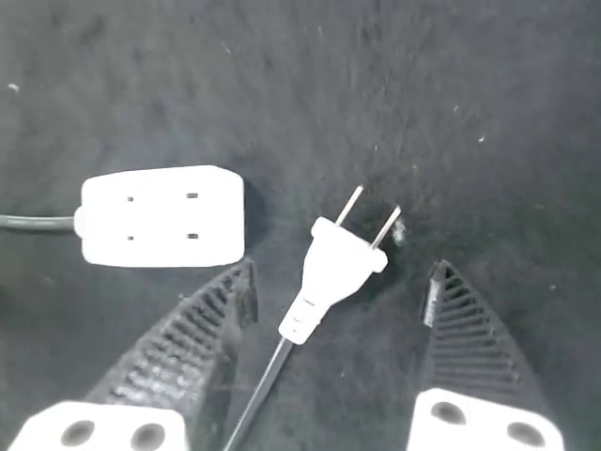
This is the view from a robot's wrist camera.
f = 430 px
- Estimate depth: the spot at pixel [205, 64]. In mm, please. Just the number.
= 150
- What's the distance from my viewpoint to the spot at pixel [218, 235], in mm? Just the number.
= 129
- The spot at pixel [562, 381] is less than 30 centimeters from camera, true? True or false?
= true
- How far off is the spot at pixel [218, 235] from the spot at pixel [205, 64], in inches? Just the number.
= 2.5
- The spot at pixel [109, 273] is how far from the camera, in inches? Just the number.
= 6.1
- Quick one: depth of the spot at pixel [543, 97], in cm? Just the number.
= 12.5
